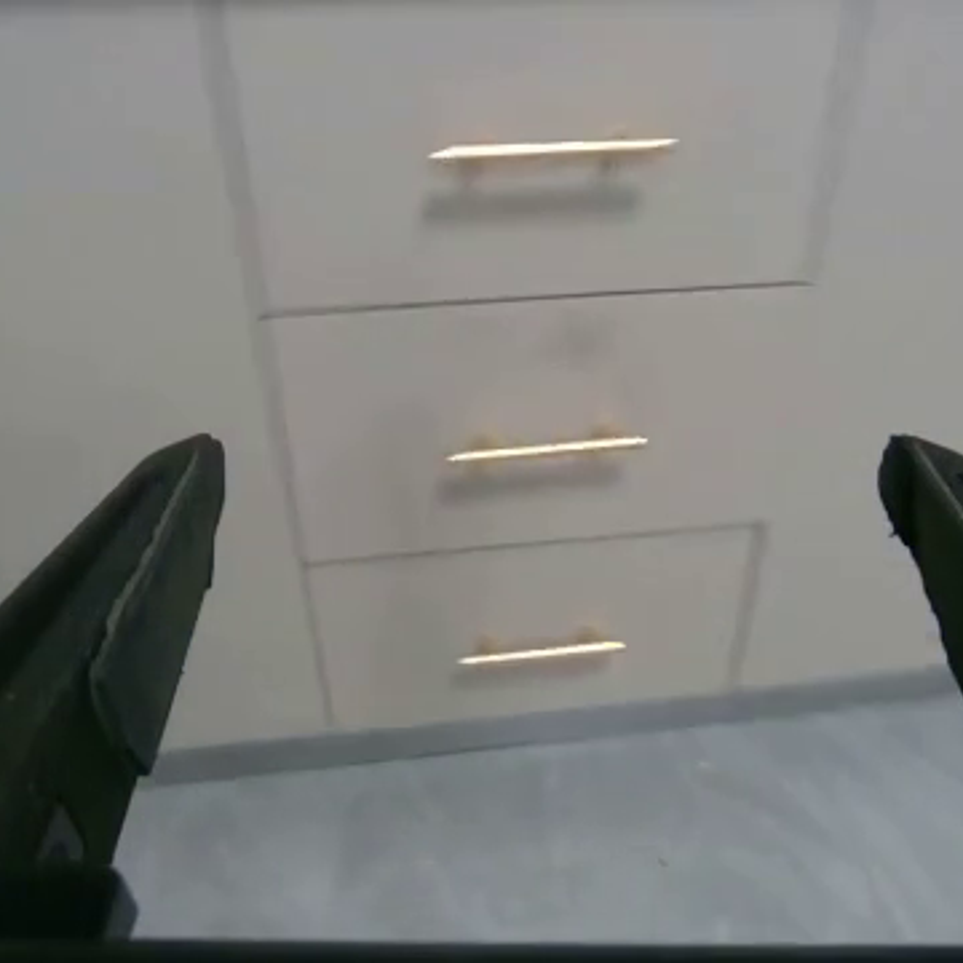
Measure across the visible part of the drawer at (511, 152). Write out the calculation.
Physical size ≈ 37.3 cm
Endpoints: (249, 158), (816, 147)
Apparent size = √((816 - 249)² + (158 - 147)²) = 567 px
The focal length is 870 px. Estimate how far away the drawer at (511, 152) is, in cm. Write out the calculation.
Distance from the camera = focal length × physical size / apparent size = 870 × 37.3 / 567 = 57.2 cm
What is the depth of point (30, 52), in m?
0.49
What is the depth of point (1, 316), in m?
0.57
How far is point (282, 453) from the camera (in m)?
0.65
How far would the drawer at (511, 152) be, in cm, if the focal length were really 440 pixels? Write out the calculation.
Distance from the camera = focal length × physical size / apparent size = 440 × 37.3 / 567 = 28.9 cm
